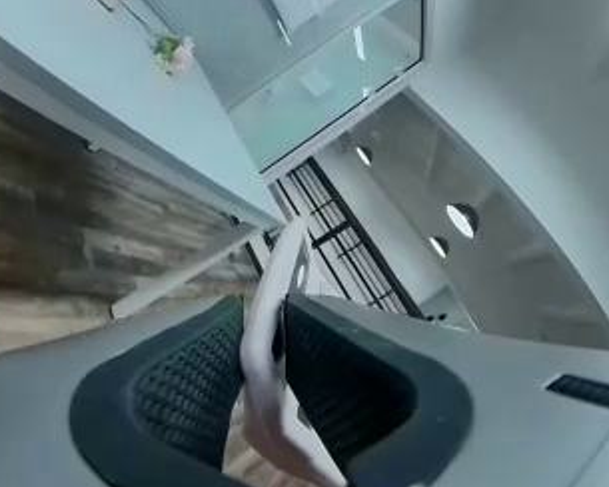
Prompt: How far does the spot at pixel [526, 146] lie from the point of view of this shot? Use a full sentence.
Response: The scene depth at the spot at pixel [526, 146] is 8.2 ft.

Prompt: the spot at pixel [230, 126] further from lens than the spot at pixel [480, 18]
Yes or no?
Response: no

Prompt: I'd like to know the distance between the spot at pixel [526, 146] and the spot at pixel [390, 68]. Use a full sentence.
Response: Measured point to point, the spot at pixel [526, 146] and the spot at pixel [390, 68] are 4.9 ft apart.

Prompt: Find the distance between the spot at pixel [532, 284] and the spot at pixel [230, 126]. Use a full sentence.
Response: The straight-line distance between the spot at pixel [532, 284] and the spot at pixel [230, 126] is 20.2 ft.

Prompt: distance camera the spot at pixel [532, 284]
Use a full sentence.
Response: The range from the camera to the spot at pixel [532, 284] is 16.9 ft.

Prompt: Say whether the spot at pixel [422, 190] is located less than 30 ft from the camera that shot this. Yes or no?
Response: yes

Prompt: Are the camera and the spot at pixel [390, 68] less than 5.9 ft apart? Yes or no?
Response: no

